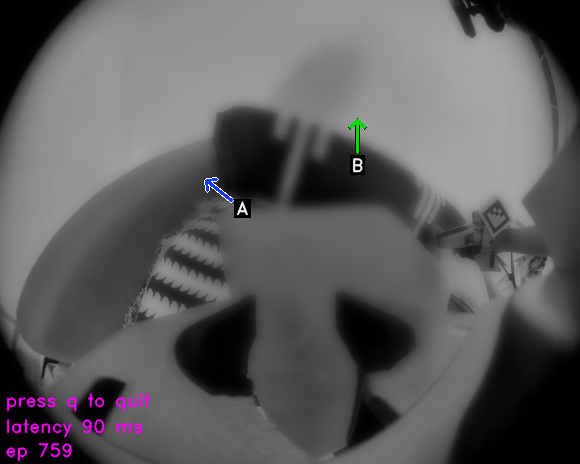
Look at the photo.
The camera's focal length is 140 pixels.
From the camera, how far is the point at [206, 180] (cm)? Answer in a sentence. Along the camera's viewing axis, the point at [206, 180] is 33.3cm out.
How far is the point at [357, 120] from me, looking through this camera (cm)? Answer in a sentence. The point at [357, 120] has a depth from the camera of 38.3cm.
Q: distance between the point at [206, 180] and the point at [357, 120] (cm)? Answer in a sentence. A string stretched from the point at [206, 180] to the point at [357, 120] would measure 53.3cm.
